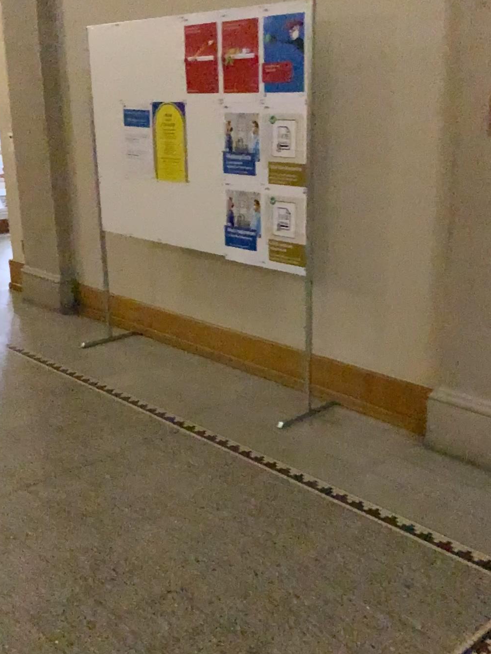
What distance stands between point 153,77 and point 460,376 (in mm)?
2359

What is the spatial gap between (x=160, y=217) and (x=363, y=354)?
145 centimetres

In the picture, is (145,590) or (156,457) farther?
(156,457)

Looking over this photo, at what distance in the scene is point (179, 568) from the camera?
265 cm

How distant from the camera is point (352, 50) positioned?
11.8ft

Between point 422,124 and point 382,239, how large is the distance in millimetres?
579

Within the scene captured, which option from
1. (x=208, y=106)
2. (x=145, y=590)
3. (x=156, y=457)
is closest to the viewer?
(x=145, y=590)

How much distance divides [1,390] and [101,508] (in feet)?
4.95

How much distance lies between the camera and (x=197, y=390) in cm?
425

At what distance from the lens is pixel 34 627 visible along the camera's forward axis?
237 centimetres

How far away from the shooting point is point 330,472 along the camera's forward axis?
10.8 feet

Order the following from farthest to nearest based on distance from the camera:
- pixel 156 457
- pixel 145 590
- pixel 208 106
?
pixel 208 106, pixel 156 457, pixel 145 590

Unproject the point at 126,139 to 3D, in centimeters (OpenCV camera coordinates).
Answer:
(-69, -110, 462)

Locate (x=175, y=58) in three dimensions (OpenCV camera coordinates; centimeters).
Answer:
(-37, -143, 418)

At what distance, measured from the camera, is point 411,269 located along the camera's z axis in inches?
141

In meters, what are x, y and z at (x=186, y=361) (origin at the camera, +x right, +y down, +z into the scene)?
(-0.36, 0.21, 4.74)

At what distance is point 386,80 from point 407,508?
6.16ft

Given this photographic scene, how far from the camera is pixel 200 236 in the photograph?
4.23 m

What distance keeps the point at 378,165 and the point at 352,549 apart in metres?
1.80

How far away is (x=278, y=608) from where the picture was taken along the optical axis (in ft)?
7.96

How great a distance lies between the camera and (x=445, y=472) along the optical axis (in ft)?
10.8

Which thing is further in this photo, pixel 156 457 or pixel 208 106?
pixel 208 106
